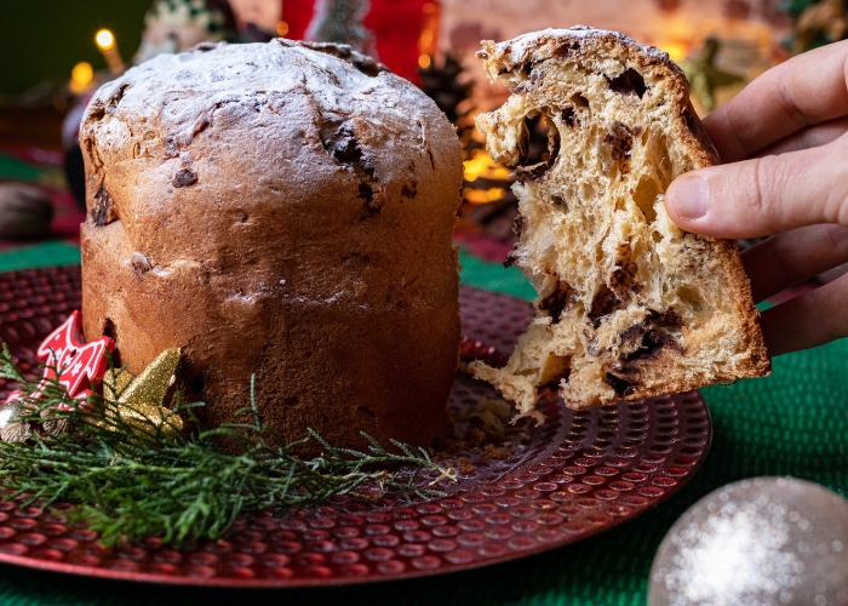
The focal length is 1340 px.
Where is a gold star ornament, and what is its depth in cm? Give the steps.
Position in the image: (145, 395)
Edge pixels: (131, 427), (167, 349)
Span in the image = sqrt((167 - 131)^2 + (427 - 349)^2) = 86 px
Real span: about 2.7 cm
Depth = focal length * real span / span in the image = 1340 * 2.7 / 86 = 42.1 cm
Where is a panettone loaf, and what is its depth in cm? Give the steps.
Position in the image: (276, 235)
Edge pixels: (127, 72), (443, 424)
Span in the image = sqrt((443 - 127)^2 + (424 - 72)^2) = 473 px
Real span: about 15.7 cm
Depth = focal length * real span / span in the image = 1340 * 15.7 / 473 = 44.5 cm
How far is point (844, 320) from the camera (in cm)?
48.3
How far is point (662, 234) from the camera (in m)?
0.438
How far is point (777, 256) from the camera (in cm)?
50.8
